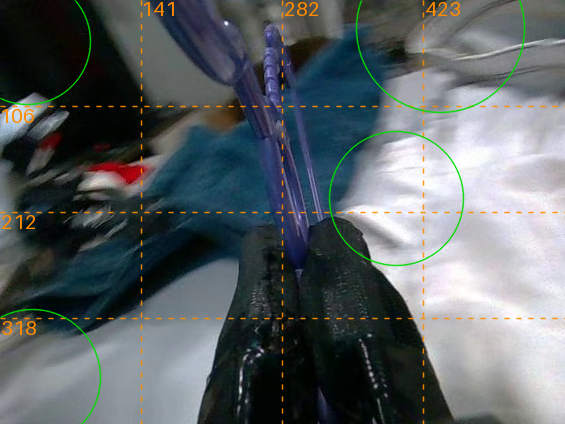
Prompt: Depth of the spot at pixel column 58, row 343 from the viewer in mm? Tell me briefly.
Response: I'd estimate 291 millimeters.

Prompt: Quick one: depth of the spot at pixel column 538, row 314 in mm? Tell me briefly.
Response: About 146 millimeters.

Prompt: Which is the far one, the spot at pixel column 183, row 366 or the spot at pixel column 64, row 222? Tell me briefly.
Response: The spot at pixel column 64, row 222 is the farther one.

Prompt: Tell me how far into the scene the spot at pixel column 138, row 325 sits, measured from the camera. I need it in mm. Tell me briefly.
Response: The depth is 287 millimeters.

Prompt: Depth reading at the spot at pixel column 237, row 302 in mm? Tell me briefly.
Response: Approximately 65 millimeters.

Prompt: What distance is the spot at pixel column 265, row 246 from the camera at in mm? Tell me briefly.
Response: Around 80 millimeters.

